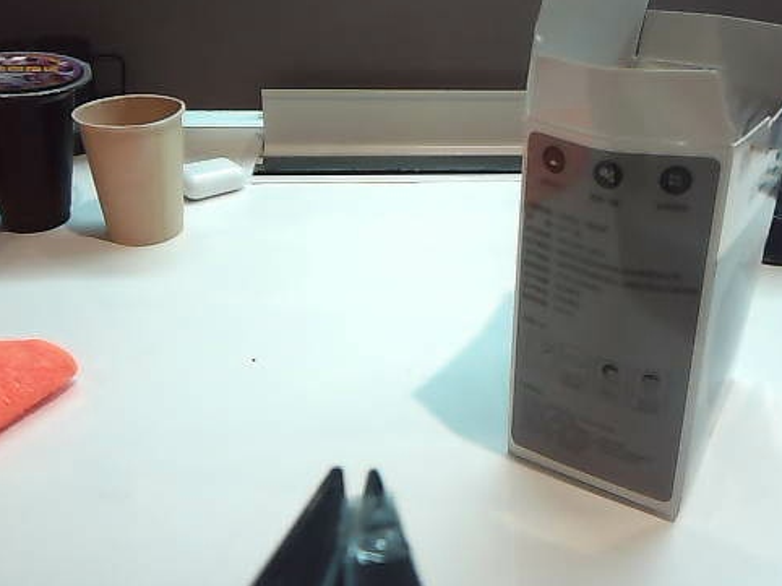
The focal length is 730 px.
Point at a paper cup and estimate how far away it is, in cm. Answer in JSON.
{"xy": [130, 133], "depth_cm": 48.8}
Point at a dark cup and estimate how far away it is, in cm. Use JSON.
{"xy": [18, 111], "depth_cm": 49.1}
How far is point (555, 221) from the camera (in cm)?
28.7
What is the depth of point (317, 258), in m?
0.520
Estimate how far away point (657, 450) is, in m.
0.303
